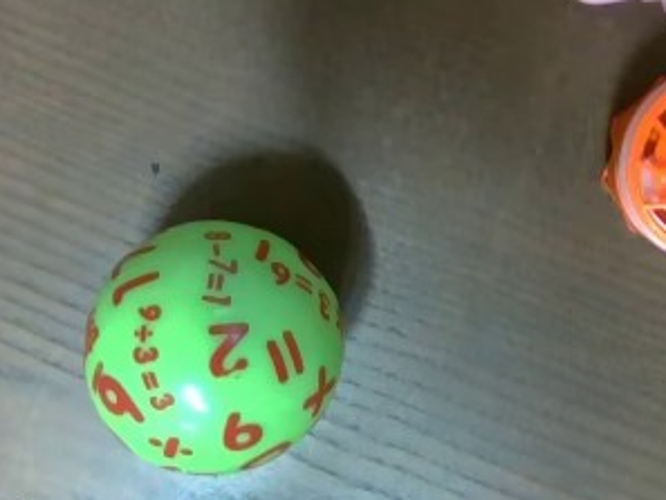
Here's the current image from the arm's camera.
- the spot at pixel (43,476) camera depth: 24.1 cm
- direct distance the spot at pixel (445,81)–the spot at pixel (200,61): 7.0 cm
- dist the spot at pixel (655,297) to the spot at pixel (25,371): 19.9 cm
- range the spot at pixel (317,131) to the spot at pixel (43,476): 14.5 cm
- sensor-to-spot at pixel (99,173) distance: 22.1 cm
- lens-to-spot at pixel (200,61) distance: 21.3 cm
